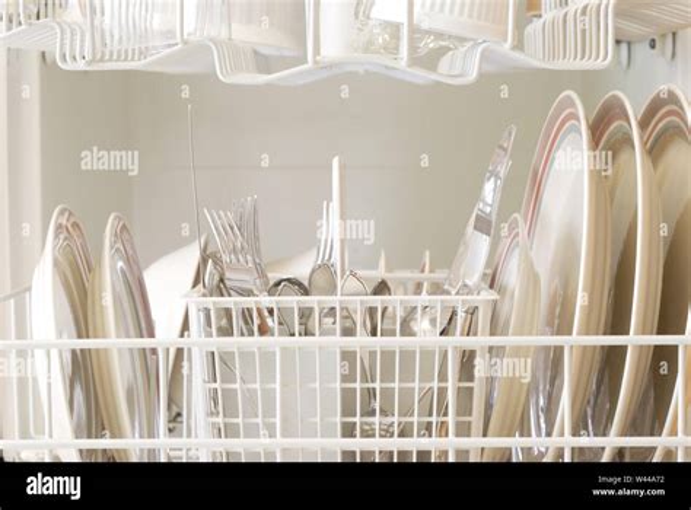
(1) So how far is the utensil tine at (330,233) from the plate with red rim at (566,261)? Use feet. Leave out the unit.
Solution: 0.6
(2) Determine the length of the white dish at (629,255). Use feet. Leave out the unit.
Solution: 0.9
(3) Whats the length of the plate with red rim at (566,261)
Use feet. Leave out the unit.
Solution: 0.9
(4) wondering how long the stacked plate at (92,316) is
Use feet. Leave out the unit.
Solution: 0.6
